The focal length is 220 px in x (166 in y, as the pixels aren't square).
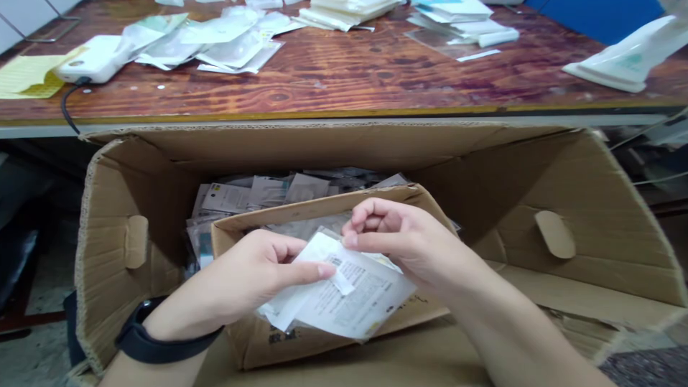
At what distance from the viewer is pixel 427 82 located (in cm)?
38.3

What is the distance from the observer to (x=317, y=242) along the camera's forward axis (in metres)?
0.193

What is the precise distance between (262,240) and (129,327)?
10.5cm

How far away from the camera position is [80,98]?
24.7 centimetres

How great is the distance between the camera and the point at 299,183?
0.521 m

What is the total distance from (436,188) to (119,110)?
0.704 metres

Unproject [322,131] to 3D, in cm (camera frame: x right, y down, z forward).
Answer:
(-2.6, -9.6, 25.9)

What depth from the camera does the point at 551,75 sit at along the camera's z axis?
0.436 m

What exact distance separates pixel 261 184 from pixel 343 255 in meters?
0.402

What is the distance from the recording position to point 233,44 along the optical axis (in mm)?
324

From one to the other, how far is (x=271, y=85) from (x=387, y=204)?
298mm

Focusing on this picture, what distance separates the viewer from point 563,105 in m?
0.398

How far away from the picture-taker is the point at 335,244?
19.8 centimetres

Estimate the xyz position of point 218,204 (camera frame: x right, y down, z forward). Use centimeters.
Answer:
(-29.7, 3.5, 49.0)

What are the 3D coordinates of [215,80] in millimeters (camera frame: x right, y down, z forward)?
(-201, -236, 311)

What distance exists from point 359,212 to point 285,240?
73 millimetres

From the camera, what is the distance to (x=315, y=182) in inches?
21.03
